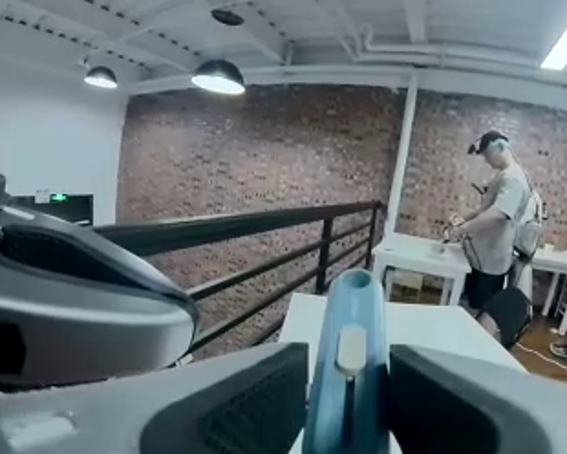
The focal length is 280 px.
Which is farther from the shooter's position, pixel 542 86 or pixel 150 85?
pixel 150 85

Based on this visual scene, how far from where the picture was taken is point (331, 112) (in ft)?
10.532

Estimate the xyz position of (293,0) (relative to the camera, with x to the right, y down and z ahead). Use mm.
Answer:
(-6, -2338, 2405)

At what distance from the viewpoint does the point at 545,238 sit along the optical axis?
216.4cm

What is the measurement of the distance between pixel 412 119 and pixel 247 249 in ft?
9.072

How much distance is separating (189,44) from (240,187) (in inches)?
95.48

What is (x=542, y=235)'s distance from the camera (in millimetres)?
2182

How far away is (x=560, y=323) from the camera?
6.413 feet

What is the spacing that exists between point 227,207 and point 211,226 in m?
3.341

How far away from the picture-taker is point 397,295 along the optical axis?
106.97 inches

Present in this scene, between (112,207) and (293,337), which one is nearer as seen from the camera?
(293,337)

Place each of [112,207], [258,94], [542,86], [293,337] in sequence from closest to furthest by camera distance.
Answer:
[293,337] < [542,86] < [258,94] < [112,207]

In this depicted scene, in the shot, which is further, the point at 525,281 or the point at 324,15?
the point at 324,15

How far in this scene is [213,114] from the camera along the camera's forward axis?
412.6 cm

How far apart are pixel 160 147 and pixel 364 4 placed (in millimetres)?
3983

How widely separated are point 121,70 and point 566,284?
25.515 ft

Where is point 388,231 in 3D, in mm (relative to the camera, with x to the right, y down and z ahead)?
(1137, 59, 2870)

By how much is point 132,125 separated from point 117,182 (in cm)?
117.8

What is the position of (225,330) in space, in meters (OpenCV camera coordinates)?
(-0.219, 0.378, 1.016)

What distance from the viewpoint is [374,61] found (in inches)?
109.53

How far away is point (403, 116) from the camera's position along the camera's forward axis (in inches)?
109.73

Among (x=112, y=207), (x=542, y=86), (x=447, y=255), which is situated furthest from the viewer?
(x=112, y=207)

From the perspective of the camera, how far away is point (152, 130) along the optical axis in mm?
4862
